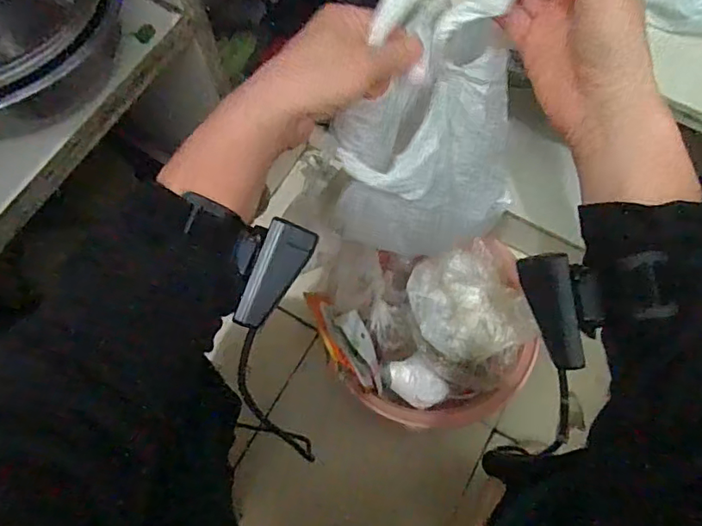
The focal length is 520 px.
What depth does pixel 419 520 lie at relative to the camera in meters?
0.728

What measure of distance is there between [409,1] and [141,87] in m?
0.312

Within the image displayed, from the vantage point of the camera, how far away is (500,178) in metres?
0.471

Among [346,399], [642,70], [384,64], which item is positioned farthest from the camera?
[346,399]

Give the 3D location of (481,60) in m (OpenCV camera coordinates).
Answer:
(0.096, -0.148, 0.379)

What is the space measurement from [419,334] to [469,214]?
270 millimetres

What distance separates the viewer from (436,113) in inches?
15.41

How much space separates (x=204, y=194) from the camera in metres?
0.303

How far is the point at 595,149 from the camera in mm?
289

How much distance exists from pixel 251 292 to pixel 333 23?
0.572 feet

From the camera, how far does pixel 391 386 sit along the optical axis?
724 millimetres

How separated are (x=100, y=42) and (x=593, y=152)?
41.9 centimetres

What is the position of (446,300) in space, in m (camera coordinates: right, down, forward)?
(0.136, 0.053, 0.731)

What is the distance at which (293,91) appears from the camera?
31.3 cm

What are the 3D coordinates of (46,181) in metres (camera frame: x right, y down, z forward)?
(-0.264, -0.071, 0.478)

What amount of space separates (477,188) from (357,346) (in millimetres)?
295

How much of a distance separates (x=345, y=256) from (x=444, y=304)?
159mm

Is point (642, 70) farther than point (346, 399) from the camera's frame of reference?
No

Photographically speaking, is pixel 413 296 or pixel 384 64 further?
pixel 413 296

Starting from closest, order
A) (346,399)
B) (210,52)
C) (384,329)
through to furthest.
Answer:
(210,52) → (384,329) → (346,399)

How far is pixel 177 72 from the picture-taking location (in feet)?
1.836

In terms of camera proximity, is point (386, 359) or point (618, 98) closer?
point (618, 98)

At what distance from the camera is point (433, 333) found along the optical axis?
720mm
